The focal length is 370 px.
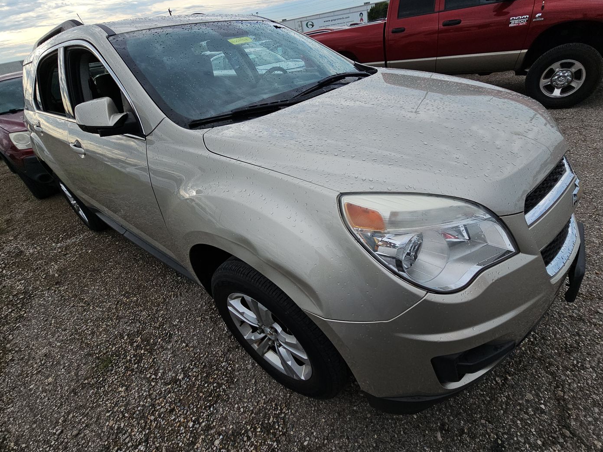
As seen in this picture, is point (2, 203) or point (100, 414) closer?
point (100, 414)

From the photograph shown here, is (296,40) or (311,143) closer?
(311,143)

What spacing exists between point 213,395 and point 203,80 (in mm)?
1662

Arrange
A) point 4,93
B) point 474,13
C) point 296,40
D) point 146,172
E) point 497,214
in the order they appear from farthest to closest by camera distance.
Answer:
point 4,93, point 474,13, point 296,40, point 146,172, point 497,214

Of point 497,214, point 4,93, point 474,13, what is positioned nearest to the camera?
point 497,214

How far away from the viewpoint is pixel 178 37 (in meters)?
2.20

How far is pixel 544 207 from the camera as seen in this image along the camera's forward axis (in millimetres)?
1352

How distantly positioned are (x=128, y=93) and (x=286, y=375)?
63.7 inches

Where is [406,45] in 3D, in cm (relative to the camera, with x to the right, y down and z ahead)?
(162, -279, 550)

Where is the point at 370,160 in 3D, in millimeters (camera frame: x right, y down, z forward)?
(254, -238, 1320)

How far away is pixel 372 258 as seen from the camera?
1.15 meters

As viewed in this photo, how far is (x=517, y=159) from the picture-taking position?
4.31ft

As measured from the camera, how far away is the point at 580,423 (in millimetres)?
1488

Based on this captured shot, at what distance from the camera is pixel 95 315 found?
277 centimetres

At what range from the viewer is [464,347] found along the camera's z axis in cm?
119

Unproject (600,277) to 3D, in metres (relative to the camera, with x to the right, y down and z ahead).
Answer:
(1.79, 0.31, 2.13)

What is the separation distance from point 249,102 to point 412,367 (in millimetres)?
1472

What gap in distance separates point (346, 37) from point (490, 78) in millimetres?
3253

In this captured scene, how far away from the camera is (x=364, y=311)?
3.86 feet

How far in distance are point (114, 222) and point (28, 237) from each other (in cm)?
210

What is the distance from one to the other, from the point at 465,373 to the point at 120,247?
3.31m

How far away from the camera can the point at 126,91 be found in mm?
1909

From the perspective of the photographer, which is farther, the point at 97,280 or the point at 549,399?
the point at 97,280
